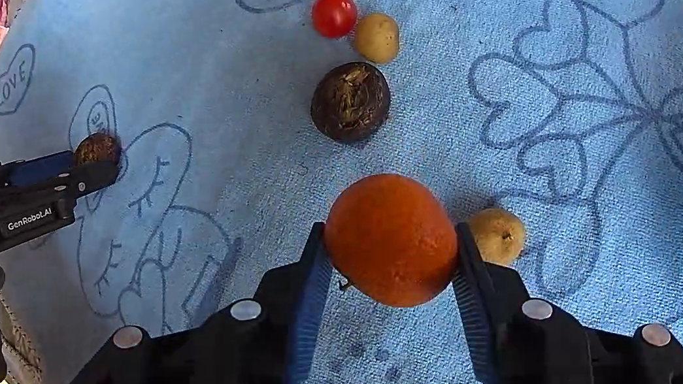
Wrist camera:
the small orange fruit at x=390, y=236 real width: 3.9 centimetres
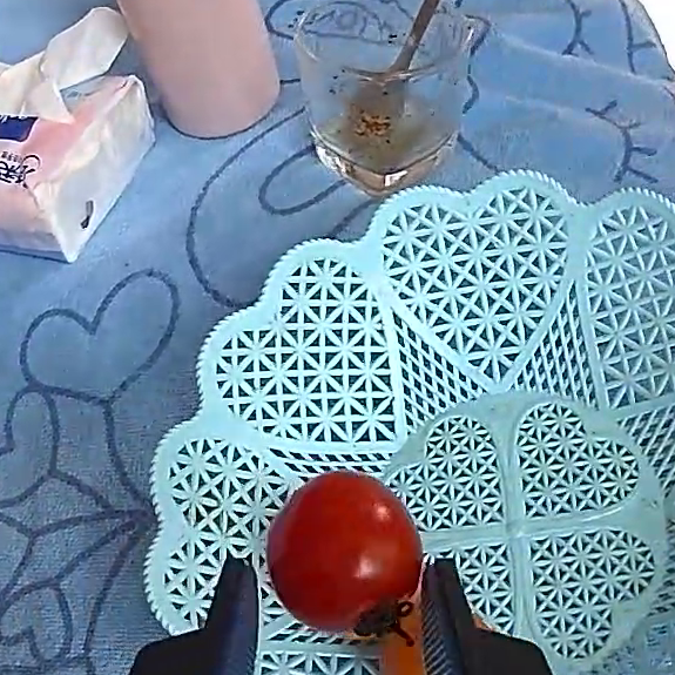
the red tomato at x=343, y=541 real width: 2.5 centimetres
